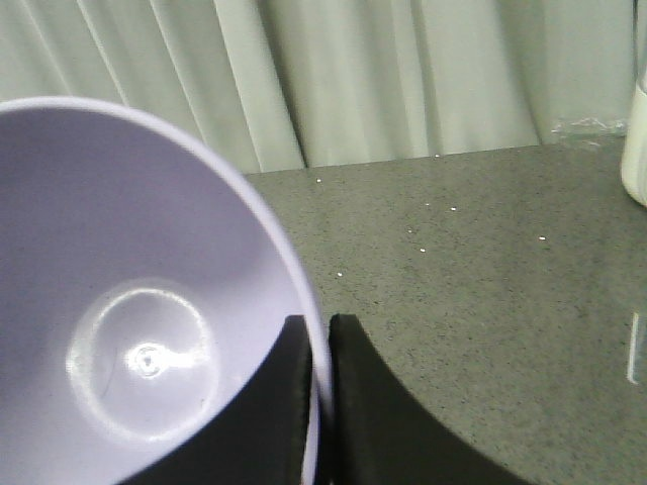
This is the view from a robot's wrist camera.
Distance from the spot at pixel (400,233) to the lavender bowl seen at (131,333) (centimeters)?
58.2 centimeters

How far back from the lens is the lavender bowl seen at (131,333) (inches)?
6.8 inches

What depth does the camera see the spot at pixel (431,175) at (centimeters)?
83.6 centimeters

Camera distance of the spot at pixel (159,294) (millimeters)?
173 millimeters

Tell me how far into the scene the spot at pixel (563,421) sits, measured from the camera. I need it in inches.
17.8 inches

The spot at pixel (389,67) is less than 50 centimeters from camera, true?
Nope

